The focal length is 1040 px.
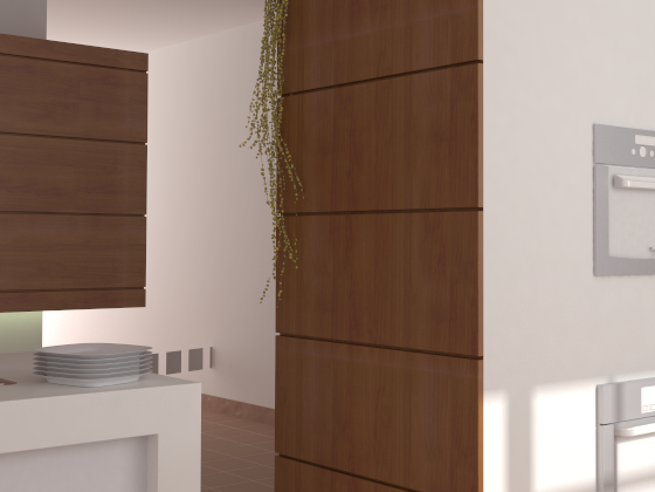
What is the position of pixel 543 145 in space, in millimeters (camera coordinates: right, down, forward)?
(618, -288, 2987)

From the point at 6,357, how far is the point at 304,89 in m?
1.30

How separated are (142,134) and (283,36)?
1.63 metres

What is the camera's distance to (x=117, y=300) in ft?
15.7

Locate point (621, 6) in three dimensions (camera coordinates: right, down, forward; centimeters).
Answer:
(91, -74, 323)

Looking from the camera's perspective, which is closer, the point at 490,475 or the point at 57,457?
the point at 57,457

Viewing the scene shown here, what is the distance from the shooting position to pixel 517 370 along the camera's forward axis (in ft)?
9.56

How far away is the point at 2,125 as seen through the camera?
4407 millimetres

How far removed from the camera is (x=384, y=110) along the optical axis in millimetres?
3092

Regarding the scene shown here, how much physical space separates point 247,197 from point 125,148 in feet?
5.97

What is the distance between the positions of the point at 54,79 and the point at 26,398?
282 cm

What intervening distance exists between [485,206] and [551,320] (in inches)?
16.7

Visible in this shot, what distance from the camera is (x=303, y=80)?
3386mm

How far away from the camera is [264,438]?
5.89 meters

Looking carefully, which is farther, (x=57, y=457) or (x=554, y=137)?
(x=554, y=137)

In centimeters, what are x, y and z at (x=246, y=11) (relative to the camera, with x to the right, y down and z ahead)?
(-49, -141, 619)

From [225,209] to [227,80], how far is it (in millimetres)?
842

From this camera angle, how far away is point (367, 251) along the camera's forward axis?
315cm

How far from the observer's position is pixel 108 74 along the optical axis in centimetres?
473

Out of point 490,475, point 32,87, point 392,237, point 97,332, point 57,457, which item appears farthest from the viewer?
point 97,332

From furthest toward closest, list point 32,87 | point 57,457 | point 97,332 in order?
point 97,332 → point 32,87 → point 57,457

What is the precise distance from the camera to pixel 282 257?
137 inches

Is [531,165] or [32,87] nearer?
[531,165]
